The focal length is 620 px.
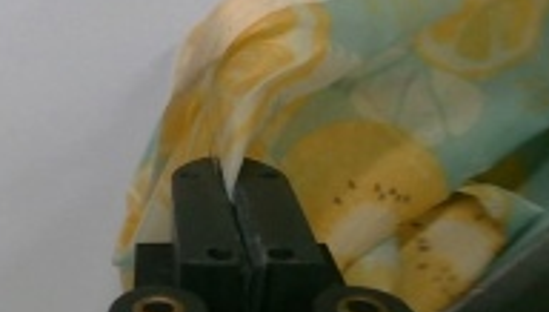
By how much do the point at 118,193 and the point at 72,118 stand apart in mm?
35

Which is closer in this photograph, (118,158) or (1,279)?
(1,279)

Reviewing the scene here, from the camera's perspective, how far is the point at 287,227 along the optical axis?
0.087 m

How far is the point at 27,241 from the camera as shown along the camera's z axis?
0.586ft

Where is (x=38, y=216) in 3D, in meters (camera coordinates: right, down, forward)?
(-0.073, 0.019, 0.184)

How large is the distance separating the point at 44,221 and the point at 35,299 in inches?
0.98

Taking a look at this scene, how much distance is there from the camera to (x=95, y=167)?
0.193 m

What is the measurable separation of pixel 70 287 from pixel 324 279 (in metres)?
0.114

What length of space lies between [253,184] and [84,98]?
127 mm

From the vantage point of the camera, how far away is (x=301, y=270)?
7.9 cm

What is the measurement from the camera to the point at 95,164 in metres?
0.194

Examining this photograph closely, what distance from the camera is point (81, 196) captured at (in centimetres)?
18.8

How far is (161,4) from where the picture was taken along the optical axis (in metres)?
0.232

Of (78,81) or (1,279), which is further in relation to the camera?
(78,81)

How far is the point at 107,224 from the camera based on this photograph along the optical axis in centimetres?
18.2

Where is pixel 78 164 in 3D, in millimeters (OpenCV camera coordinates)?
(-63, 3, 193)

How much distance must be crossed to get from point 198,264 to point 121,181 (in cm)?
11.9

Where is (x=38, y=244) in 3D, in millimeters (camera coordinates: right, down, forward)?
(-71, 27, 178)

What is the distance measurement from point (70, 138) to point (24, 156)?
16 mm

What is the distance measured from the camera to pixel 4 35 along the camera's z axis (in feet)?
0.735
